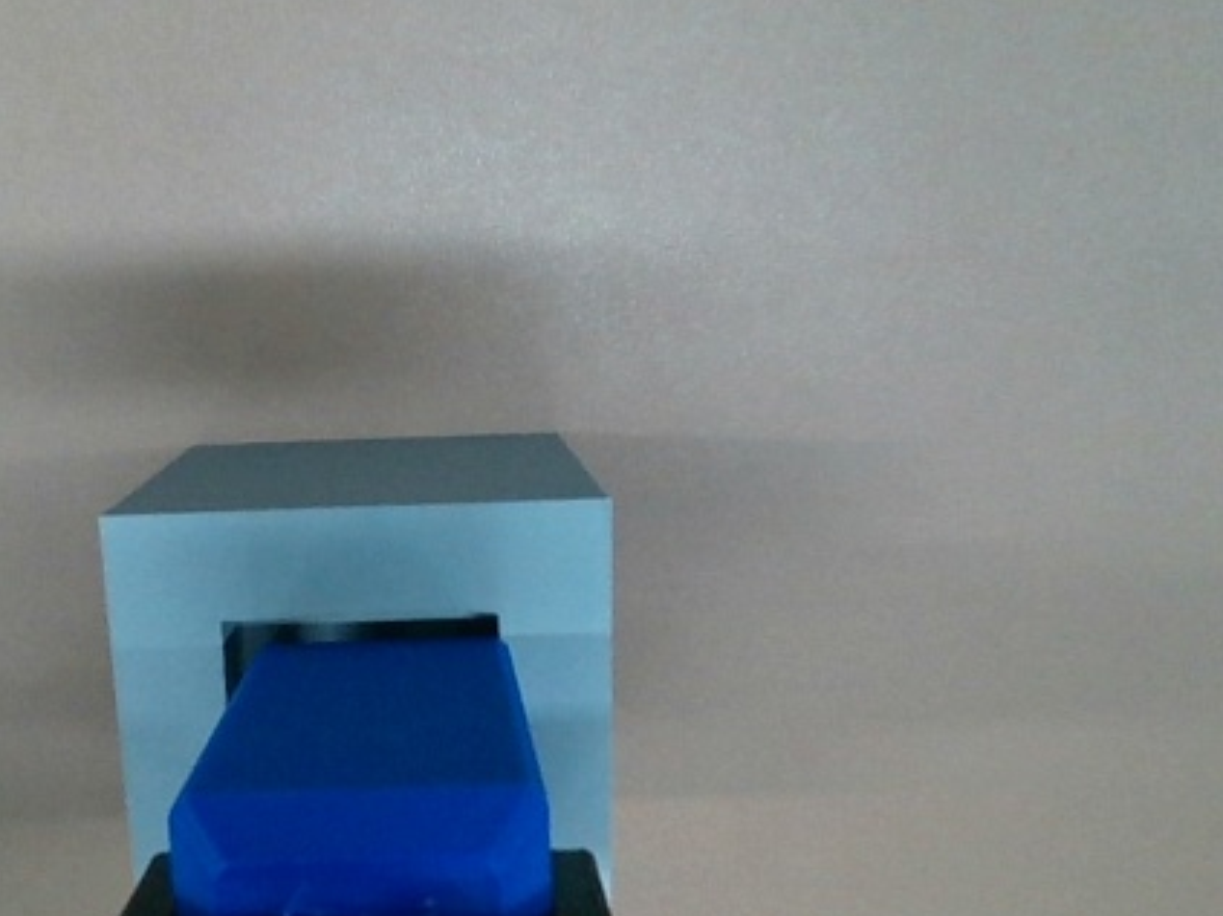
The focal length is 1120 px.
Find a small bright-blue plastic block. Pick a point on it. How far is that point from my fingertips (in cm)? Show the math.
Where the fingertips would meet: at (382, 878), depth: about 15.5 cm
Small bright-blue plastic block: at (359, 819), depth: about 13.6 cm
Ahead = object depth - fingertip depth = 13.6 - 15.5 = -1.9 cm
Right of the fingertips: about -0.2 cm
Down from the fingertips: about -1.4 cm
Straight-line distance = sqrt(ahead^2 + right^2 + down^2) = sqrt((-1.9)^2 + (-0.2)^2 + (-1.4)^2) = 2.4 cm
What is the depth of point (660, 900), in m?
0.295
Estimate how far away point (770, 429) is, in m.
0.274
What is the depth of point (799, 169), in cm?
26.3
